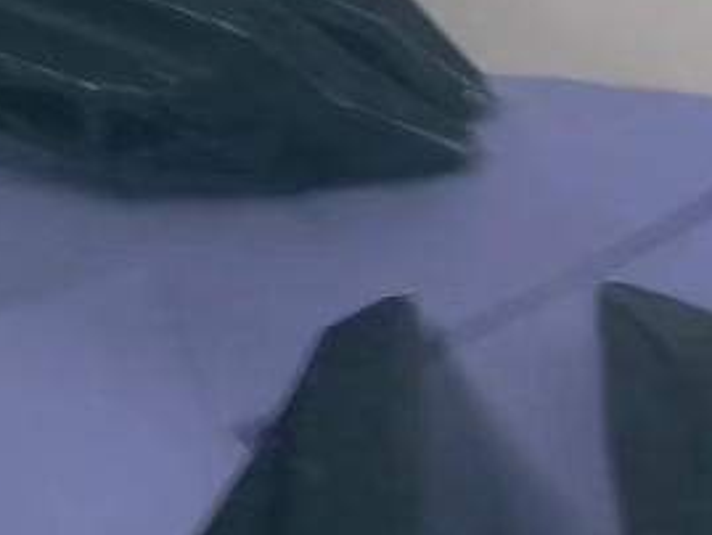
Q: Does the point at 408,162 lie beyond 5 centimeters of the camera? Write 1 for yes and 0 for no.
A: 1
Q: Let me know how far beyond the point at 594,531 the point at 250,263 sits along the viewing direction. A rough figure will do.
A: 2 centimeters
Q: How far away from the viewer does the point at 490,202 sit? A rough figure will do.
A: 11 centimeters
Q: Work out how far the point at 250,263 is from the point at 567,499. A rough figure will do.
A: 4 centimeters
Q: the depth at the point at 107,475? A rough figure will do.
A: 11 centimeters
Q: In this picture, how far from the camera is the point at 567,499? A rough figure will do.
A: 9 centimeters
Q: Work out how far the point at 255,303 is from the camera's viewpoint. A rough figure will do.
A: 11 centimeters
